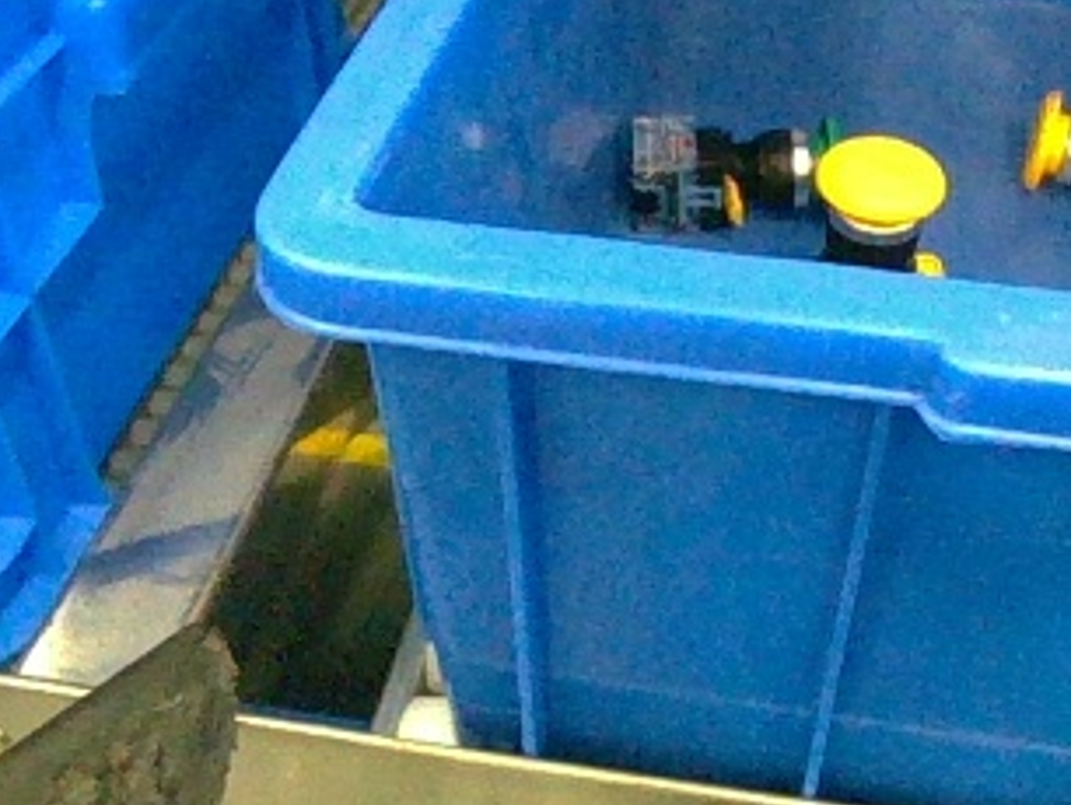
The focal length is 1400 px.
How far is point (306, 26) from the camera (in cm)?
49.3
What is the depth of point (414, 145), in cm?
26.7
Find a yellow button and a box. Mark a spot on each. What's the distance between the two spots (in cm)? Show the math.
Yellow button: at (876, 180), depth ≈ 43.1 cm
Box: at (1034, 544), depth ≈ 25.2 cm
Offset in the image plane ≈ 9.3 cm
Depth offset = 43.1 - 25.2 = 17.9 cm
Total distance = sqrt(offset in the image plane^2 + depth offset^2) = sqrt(9.3^2 + 17.9^2) = 20.2 cm
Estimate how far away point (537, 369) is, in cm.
24.0
